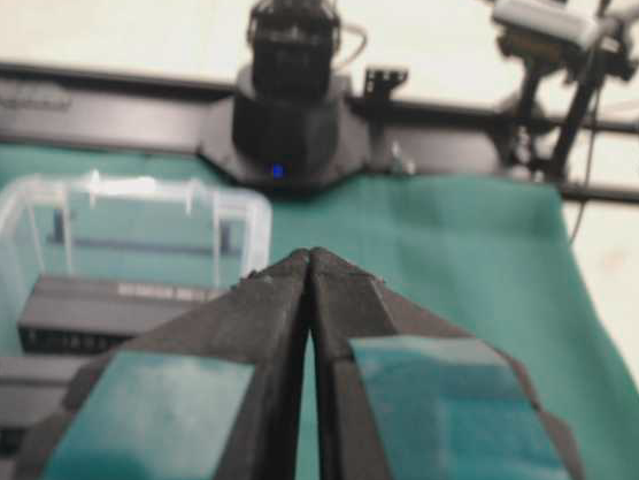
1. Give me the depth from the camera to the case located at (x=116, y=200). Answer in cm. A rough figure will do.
Approximately 55 cm.
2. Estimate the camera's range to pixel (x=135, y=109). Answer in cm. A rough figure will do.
Approximately 91 cm.
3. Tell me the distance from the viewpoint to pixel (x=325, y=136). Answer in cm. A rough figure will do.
Approximately 81 cm.
